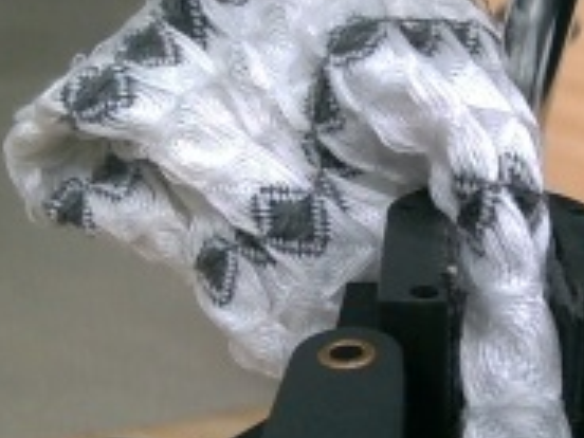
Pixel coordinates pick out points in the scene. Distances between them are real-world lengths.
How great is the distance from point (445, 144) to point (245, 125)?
30mm

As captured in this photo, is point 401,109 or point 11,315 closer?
point 401,109

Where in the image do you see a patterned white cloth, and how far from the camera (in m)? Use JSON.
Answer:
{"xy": [284, 115], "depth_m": 0.101}

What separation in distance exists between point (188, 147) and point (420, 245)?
0.120 ft

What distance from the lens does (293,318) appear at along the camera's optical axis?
10.8cm

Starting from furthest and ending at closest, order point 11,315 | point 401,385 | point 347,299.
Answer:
point 11,315, point 347,299, point 401,385

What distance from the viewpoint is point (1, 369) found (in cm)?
22.6

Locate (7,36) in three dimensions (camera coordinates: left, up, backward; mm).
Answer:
(133, 88, -365)

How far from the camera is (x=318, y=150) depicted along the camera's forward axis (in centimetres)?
10.0

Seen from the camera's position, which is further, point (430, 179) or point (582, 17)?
point (582, 17)

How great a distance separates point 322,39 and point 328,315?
4.1 cm

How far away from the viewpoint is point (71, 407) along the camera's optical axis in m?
0.21

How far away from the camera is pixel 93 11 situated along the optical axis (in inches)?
15.07

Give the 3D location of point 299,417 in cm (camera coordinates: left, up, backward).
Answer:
(-0.1, -1.8, -6.3)

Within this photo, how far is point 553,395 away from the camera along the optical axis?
2.97 inches

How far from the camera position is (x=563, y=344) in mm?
78

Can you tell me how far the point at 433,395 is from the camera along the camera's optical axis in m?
0.08

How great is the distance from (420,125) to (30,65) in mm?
295
